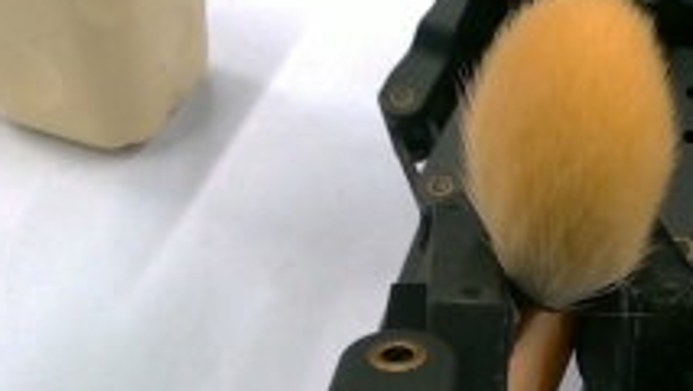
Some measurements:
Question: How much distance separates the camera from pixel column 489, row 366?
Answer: Looks like 7.8 cm.

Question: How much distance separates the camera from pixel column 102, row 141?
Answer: Looks like 32.8 cm.

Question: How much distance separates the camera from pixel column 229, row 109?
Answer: Looks like 36.2 cm.

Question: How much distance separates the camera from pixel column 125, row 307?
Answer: Looks like 28.7 cm.

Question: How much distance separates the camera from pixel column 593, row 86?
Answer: Looks like 7.0 cm.

